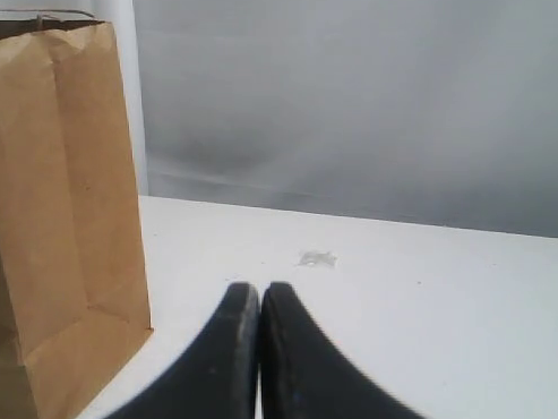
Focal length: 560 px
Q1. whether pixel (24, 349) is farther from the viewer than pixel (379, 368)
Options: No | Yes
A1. No

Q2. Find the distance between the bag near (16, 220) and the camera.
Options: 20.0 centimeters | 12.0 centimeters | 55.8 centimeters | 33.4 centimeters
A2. 33.4 centimeters

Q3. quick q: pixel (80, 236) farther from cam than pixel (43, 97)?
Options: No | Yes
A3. Yes

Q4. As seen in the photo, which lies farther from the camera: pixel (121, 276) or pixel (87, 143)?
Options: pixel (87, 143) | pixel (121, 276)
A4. pixel (121, 276)

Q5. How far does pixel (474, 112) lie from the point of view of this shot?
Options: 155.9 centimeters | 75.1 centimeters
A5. 75.1 centimeters

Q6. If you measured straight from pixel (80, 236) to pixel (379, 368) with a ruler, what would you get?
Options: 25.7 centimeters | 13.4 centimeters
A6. 25.7 centimeters

